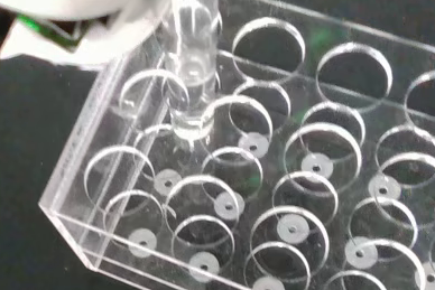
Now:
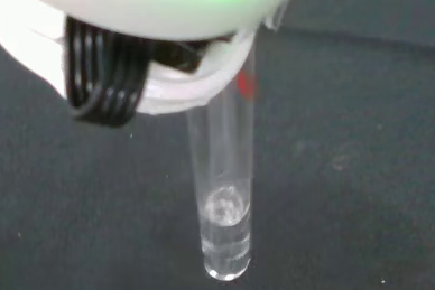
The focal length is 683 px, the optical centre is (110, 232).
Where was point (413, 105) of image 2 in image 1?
out of view
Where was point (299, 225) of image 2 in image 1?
out of view
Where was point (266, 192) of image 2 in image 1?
out of view
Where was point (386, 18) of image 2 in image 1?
out of view
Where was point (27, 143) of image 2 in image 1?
out of view
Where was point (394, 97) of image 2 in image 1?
out of view
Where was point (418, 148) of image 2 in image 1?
out of view
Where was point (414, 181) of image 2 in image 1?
out of view
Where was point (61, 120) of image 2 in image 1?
out of view
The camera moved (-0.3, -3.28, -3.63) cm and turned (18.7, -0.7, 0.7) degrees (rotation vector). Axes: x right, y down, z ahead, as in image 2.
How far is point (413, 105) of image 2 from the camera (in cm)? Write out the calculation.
Same point in image 1: out of view, so can't triangulate
Estimated depth ≈ 37.6 cm
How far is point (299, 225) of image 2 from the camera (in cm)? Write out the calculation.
Same point in image 1: out of view, so can't triangulate
Estimated depth ≈ 34.4 cm
